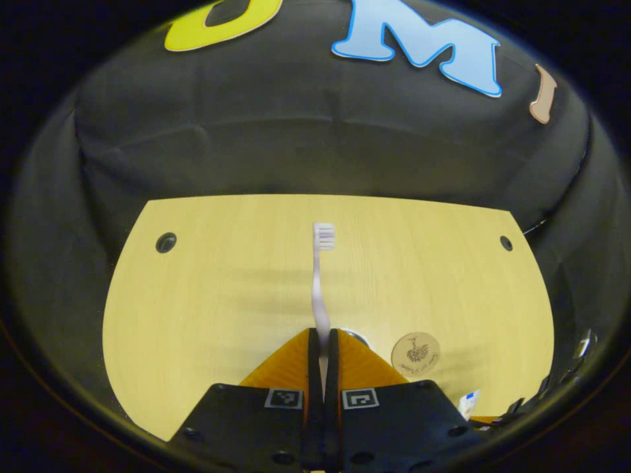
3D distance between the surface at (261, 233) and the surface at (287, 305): 7.7 inches
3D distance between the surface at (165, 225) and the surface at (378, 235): 21.8 inches
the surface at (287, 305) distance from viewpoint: 14.5 inches
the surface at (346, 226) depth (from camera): 19.4 inches
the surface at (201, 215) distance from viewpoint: 19.0 inches
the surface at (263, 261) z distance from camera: 16.6 inches
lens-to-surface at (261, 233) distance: 18.2 inches
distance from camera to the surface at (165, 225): 17.9 inches
